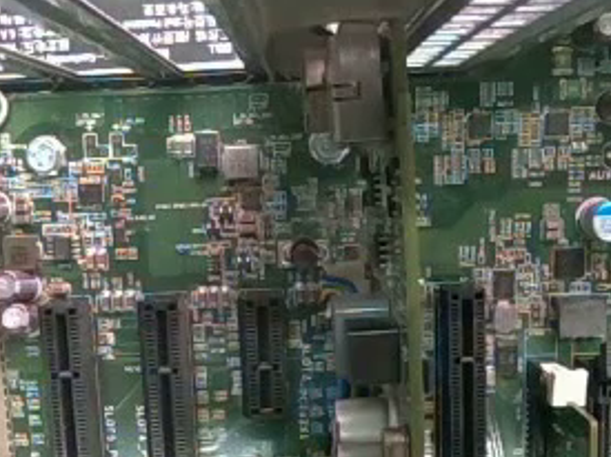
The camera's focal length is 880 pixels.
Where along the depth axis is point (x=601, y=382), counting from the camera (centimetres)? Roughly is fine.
I'd say 17 cm.

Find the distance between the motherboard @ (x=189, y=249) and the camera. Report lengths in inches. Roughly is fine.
It's roughly 7 in from the lens.

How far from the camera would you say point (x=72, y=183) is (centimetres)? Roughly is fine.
The camera is 18 cm from point (x=72, y=183).

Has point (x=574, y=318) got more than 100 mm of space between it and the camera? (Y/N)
Y

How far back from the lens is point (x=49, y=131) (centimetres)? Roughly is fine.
About 18 cm from the camera.

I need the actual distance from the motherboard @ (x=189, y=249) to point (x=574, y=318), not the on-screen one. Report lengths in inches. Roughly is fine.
Close to 3 in.

